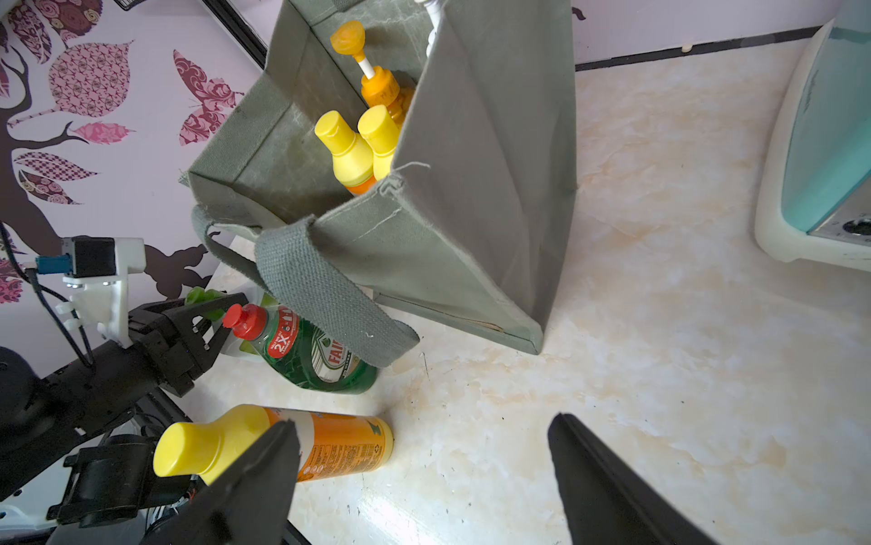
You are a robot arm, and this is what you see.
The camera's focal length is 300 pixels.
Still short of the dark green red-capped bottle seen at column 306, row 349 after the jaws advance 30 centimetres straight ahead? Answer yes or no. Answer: no
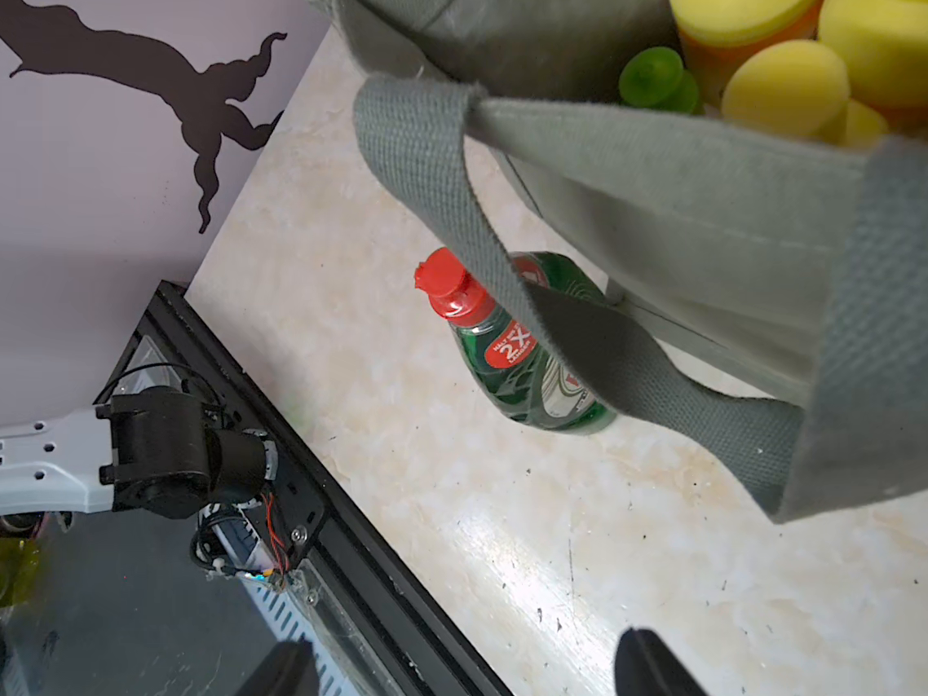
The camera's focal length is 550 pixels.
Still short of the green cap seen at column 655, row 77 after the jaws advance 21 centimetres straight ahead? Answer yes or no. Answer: no
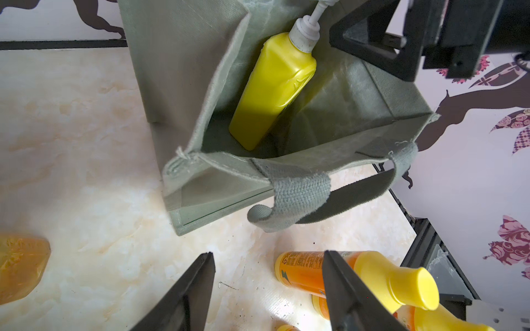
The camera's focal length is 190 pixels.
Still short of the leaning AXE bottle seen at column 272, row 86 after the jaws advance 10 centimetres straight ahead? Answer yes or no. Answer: yes
